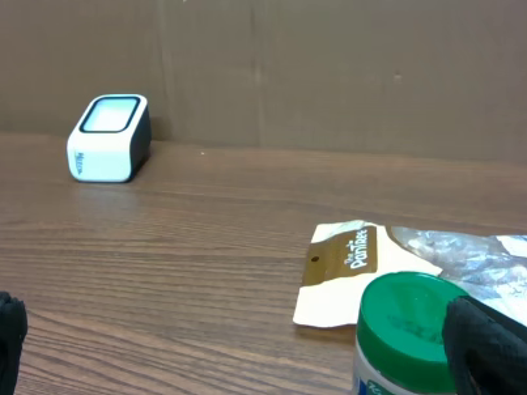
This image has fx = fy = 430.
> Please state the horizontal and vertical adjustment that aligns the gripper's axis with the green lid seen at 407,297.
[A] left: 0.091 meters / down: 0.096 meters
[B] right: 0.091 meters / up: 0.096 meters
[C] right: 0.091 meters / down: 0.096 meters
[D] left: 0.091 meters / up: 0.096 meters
C
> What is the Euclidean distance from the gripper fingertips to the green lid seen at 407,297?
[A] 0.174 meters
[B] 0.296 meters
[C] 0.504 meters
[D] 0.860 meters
A
